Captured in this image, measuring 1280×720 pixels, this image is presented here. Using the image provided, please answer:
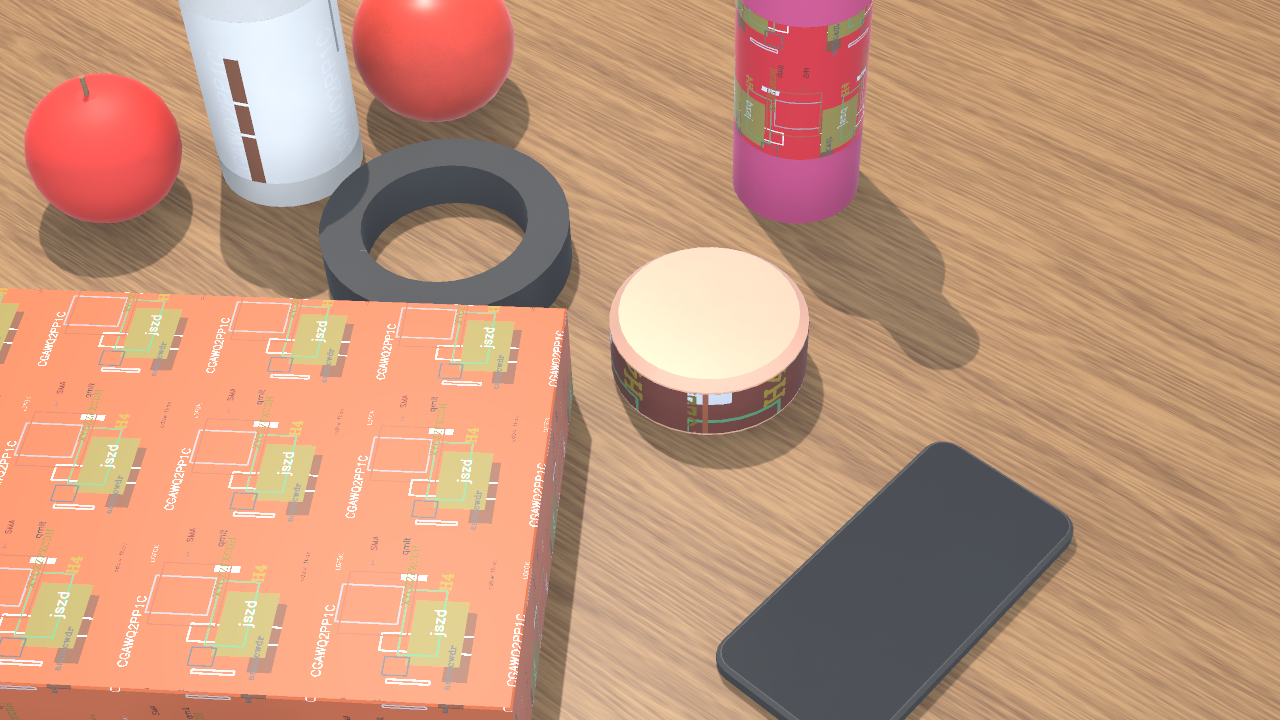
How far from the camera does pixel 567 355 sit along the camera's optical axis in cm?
78.4

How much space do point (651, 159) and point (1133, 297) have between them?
237mm

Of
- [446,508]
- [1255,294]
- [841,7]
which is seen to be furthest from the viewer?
[1255,294]

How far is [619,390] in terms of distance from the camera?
0.810 metres

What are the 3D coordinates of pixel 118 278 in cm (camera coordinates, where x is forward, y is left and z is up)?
(86.8, 24.1, 3.8)

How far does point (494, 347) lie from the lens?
2.495ft

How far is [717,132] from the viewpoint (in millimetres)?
926

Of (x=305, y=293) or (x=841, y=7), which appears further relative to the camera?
(x=305, y=293)

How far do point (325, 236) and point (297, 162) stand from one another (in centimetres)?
5.0

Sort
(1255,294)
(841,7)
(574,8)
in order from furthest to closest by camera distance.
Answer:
(574,8) > (1255,294) > (841,7)

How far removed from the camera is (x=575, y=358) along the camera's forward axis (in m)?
0.828

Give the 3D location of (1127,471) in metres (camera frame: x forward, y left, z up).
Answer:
(0.779, -0.202, -0.046)

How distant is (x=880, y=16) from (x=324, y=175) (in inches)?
11.99

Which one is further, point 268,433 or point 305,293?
point 305,293

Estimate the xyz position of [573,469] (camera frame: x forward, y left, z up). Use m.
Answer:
(0.787, 0.028, -0.046)

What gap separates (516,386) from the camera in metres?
0.746

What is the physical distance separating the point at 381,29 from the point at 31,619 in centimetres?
34.0

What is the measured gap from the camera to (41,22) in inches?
39.28

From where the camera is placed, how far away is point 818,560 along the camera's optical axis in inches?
29.22

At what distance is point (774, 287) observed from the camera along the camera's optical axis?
0.806 metres

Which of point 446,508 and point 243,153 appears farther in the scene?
point 243,153

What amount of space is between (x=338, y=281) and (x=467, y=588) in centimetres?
20.3

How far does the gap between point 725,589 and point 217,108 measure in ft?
1.081
